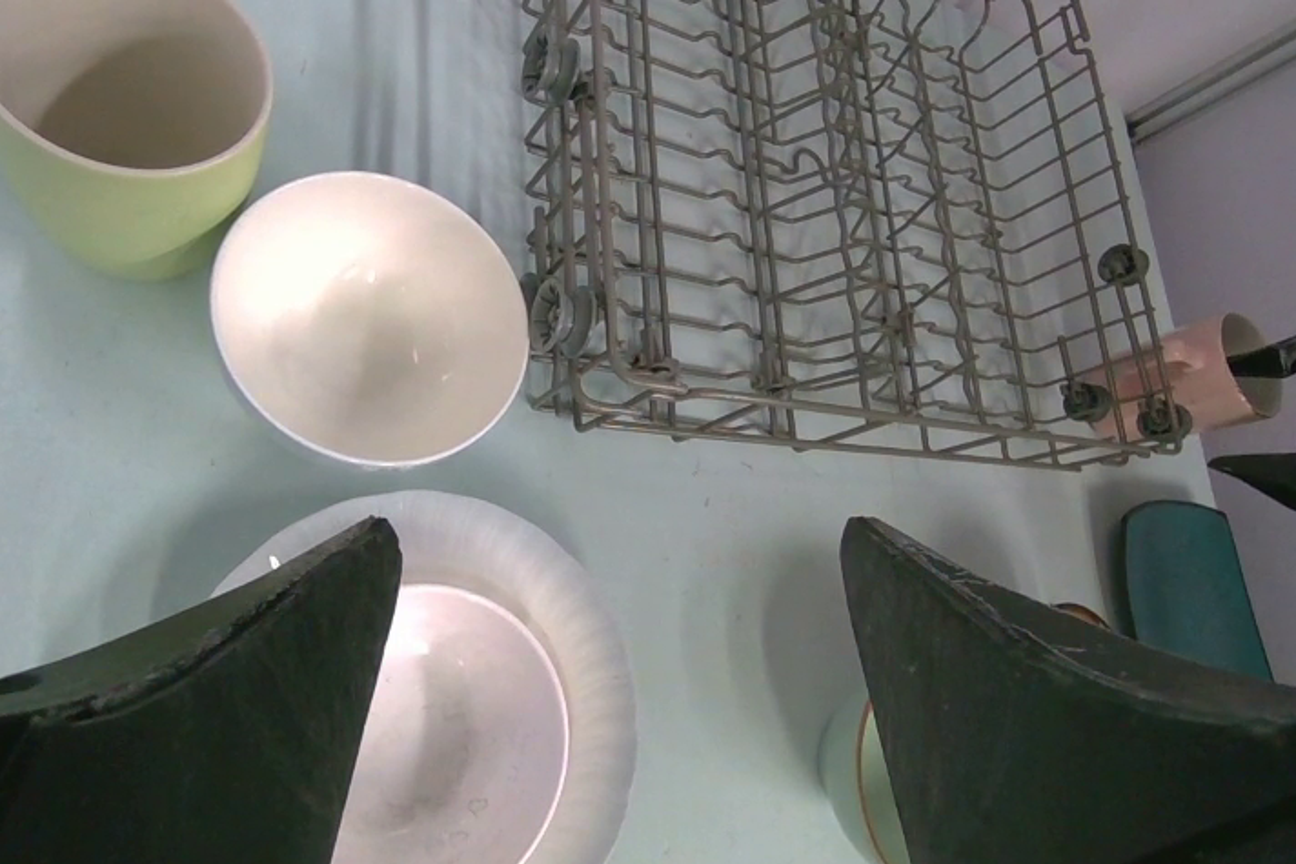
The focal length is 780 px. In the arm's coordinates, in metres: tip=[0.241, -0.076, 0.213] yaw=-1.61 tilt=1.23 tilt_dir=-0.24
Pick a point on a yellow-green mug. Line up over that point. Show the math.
Yellow-green mug: at (122, 90)
Where the gripper would land: (373, 610)
Gap right in the image ≈ -0.114 m
Gap up in the image ≈ 0.175 m
Image right, in the arm's axes = (cos(yaw), sin(yaw)) = (cos(-1.61), sin(-1.61)) = (-0.039, -0.999)
Image up, in the arm's axes = (-sin(yaw), cos(yaw)) = (0.999, -0.039)
Move = gap right * image right + gap up * image up = -0.114 * (-0.039, -0.999) + 0.175 * (0.999, -0.039) = (0.179, 0.107) m
Target = tip + move = (0.241, -0.076) + (0.179, 0.107) = (0.420, 0.031) m
Length of the move = sqrt(0.179^2 + 0.107^2) = 0.209 m
Lined up before the move (within 0.02 m)? 0.209 >= 0.02, so no
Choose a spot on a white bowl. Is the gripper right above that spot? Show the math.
White bowl: at (370, 317)
Where the gripper would land: (373, 610)
Gap right in the image ≈ -0.014 m
Gap up in the image ≈ 0.126 m
Image right, in the arm's axes = (cos(yaw), sin(yaw)) = (cos(-1.61), sin(-1.61)) = (-0.039, -0.999)
Image up, in the arm's axes = (-sin(yaw), cos(yaw)) = (0.999, -0.039)
Move = gap right * image right + gap up * image up = -0.014 * (-0.039, -0.999) + 0.126 * (0.999, -0.039) = (0.126, 0.009) m
Target = tip + move = (0.241, -0.076) + (0.126, 0.009) = (0.367, -0.067) m
Length of the move = sqrt(0.126^2 + 0.009^2) = 0.126 m
Lined up (within 0.02 m)? 0.126 >= 0.02, so no
